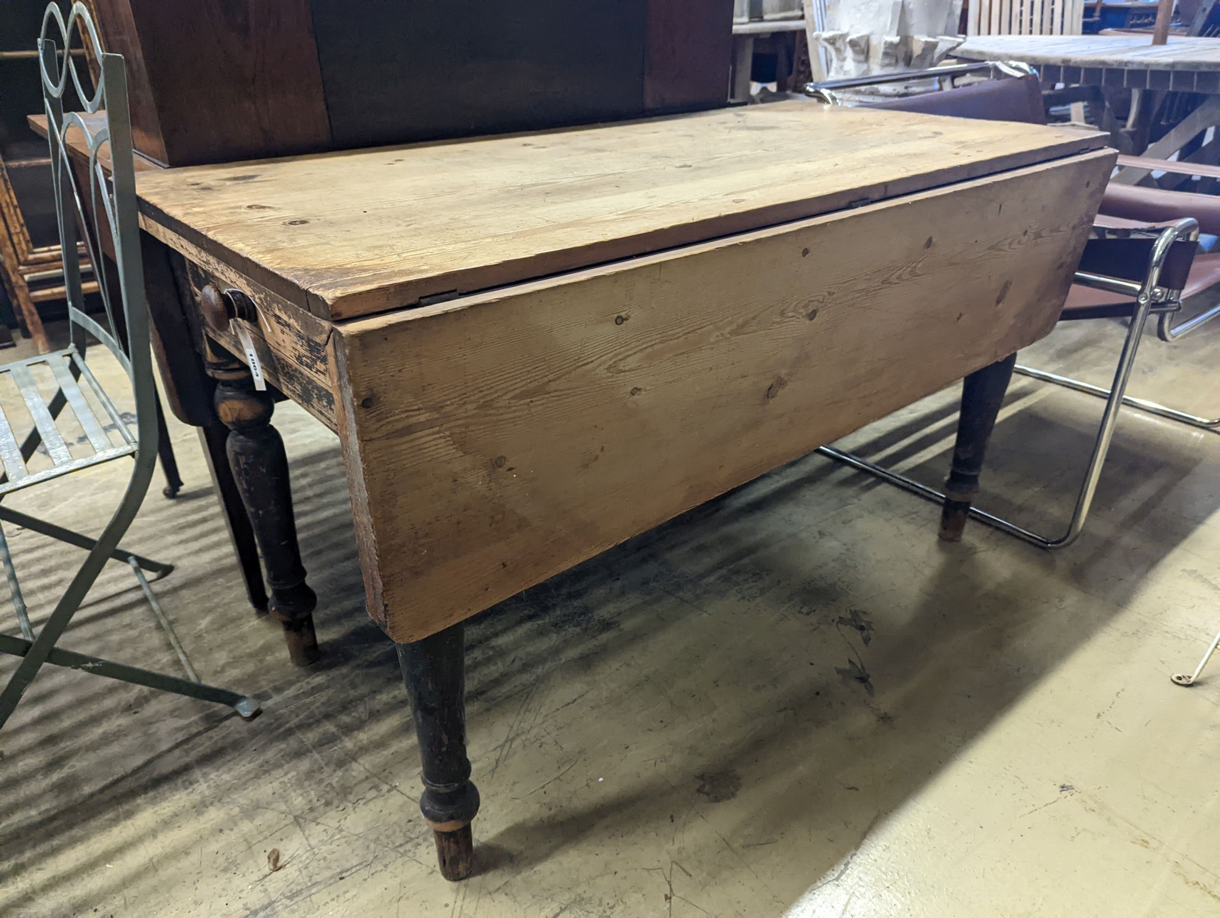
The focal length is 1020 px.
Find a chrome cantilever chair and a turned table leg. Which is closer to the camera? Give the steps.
Chrome cantilever chair: pixel (1098, 290), depth ≈ 199.8 cm
Turned table leg: pixel (266, 500), depth ≈ 143.2 cm
Comparison: 143.2 < 199.8
Closer: turned table leg
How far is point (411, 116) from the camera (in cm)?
153.6
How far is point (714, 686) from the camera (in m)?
1.58
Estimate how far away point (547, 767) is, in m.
1.44
